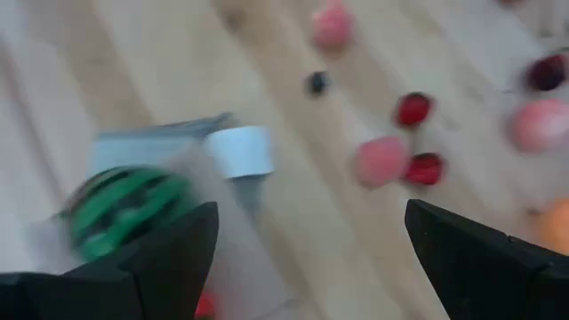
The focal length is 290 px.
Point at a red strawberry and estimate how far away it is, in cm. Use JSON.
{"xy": [423, 173], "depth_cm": 17.8}
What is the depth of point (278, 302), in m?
0.164
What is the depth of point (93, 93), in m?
0.239
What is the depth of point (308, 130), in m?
0.209
